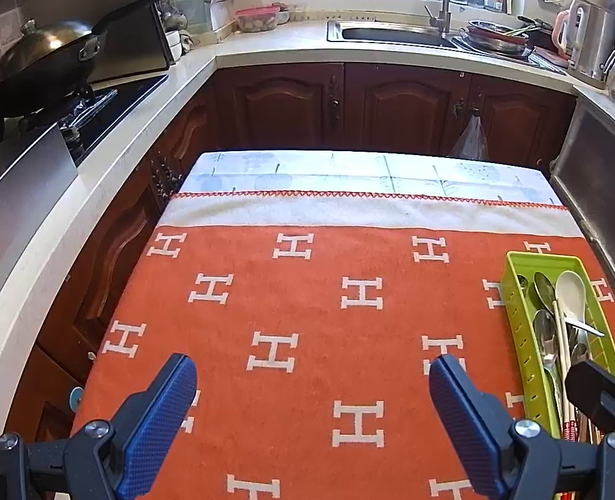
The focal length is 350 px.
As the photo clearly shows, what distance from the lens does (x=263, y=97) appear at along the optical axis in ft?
2.989

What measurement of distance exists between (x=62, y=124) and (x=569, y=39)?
1466mm

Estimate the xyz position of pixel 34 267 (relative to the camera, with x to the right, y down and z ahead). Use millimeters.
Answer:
(-305, 18, 303)

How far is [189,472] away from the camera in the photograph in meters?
0.253

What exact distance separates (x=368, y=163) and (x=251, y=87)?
504mm

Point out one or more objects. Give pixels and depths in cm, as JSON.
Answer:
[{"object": "white ceramic spoon", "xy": [571, 292], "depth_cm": 33.9}, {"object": "lime-green utensil tray", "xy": [515, 310], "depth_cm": 33.1}]

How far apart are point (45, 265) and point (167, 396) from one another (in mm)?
328

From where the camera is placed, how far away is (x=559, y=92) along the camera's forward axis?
79.1 cm

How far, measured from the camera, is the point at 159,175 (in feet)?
2.011

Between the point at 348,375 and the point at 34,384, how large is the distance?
35.3 cm

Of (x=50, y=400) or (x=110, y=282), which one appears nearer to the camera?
(x=50, y=400)

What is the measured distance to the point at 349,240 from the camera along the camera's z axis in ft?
1.467

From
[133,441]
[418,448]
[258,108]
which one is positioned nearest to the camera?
[133,441]

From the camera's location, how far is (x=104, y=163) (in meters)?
0.444

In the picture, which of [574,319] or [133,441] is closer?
[133,441]

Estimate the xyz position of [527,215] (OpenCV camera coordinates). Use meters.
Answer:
(0.349, -0.057, 0.475)

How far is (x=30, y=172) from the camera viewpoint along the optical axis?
1.072 feet

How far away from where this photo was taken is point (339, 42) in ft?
2.790
